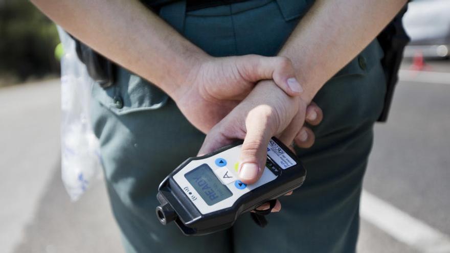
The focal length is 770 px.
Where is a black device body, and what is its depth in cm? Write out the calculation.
Pixel: (228, 214)
Endpoints: (157, 215), (305, 174)
Size in the image = √((305 − 157)² + (215 − 174)²) = 154 px
Physical size ≈ 14.5 cm
Depth = focal length × physical size ÷ size in the image = 770 × 14.5 ÷ 154 = 72.5 cm
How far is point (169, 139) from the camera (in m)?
0.83
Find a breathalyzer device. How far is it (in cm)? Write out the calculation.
Pixel: (222, 189)
Endpoints: (156, 210), (301, 163)
Size in the image = √((301 − 156)² + (210 − 163)²) = 152 px
Physical size ≈ 14.6 cm
Depth = focal length × physical size ÷ size in the image = 770 × 14.6 ÷ 152 = 74.0 cm
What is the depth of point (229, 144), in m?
0.76
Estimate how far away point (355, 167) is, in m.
0.89
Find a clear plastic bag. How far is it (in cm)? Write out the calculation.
Pixel: (76, 123)
Endpoints: (61, 28), (81, 195)
Size in the image = √((81 − 61)² + (195 − 28)²) = 168 px
Physical size ≈ 23.2 cm
Depth = focal length × physical size ÷ size in the image = 770 × 23.2 ÷ 168 = 106.3 cm
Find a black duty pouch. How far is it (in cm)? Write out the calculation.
Pixel: (392, 56)
Endpoints: (384, 121), (404, 5)
Size in the image = √((404 − 384)² + (121 − 5)²) = 118 px
Physical size ≈ 14.3 cm
Depth = focal length × physical size ÷ size in the image = 770 × 14.3 ÷ 118 = 93.3 cm
